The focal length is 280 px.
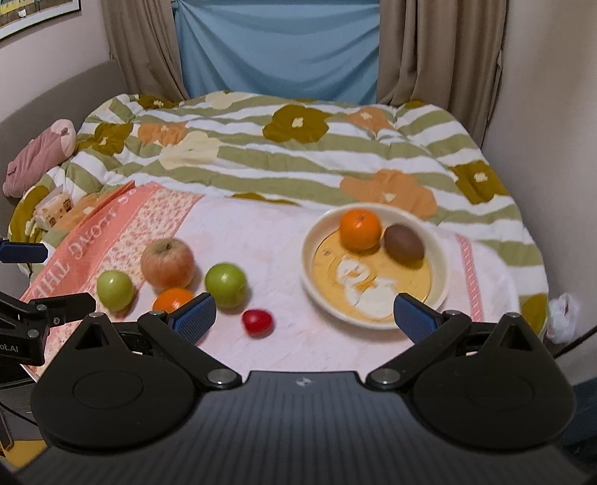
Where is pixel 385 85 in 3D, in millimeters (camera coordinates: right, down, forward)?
(405, -703, 1179)

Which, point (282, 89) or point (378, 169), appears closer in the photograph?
point (378, 169)

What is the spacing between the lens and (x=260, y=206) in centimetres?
45.7

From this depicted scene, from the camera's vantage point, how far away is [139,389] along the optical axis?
1.78 inches

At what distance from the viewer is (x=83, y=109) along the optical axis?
97.6 centimetres

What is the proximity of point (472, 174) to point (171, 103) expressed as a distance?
155.8 cm

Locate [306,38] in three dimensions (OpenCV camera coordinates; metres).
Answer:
(0.021, -1.016, 1.215)

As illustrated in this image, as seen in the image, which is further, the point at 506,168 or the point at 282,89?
the point at 282,89

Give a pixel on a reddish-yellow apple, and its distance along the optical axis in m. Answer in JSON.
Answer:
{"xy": [167, 264], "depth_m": 0.296}

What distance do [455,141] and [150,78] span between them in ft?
5.360

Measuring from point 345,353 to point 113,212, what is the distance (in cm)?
45.4

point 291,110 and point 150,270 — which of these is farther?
point 291,110

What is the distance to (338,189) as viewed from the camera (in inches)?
29.96

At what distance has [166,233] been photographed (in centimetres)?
40.9

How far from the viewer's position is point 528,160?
830mm

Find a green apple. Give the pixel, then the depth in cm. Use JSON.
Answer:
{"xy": [226, 285], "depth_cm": 29.5}

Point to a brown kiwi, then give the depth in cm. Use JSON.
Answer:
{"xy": [404, 241], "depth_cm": 34.6}

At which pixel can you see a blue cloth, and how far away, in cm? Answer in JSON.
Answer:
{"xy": [276, 45], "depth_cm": 126.0}

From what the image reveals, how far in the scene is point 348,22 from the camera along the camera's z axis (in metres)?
1.119

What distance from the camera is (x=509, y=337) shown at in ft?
0.224

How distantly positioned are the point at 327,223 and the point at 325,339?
164 millimetres
